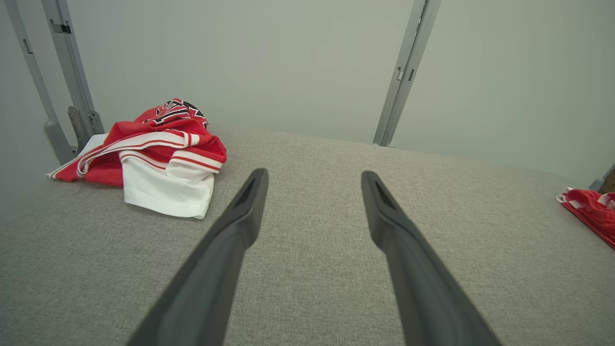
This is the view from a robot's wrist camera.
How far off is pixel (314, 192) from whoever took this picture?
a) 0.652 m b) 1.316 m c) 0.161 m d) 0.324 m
d
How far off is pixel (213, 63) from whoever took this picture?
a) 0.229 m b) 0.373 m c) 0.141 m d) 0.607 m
d
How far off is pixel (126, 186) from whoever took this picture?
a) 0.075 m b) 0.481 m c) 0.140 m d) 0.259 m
d
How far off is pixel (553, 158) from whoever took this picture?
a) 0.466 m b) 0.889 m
b
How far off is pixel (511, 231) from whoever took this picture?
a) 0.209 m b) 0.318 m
b
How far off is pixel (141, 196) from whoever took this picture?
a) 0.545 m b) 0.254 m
b
